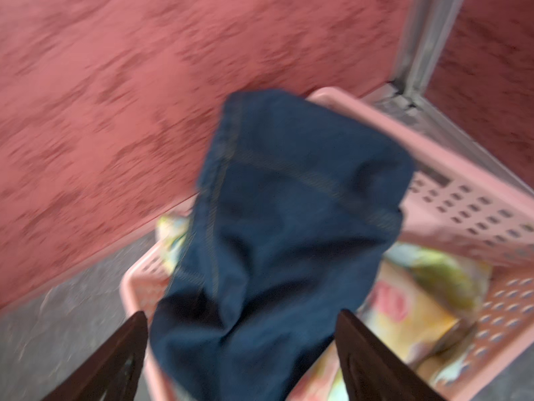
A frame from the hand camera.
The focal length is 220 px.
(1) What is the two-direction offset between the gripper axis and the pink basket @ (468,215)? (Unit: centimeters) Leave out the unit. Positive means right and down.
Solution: [21.8, 2.3]
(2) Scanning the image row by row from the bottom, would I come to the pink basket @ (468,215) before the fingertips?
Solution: no
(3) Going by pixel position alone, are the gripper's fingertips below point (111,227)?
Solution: yes
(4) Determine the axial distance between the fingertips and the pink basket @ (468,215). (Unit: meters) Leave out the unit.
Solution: 0.124
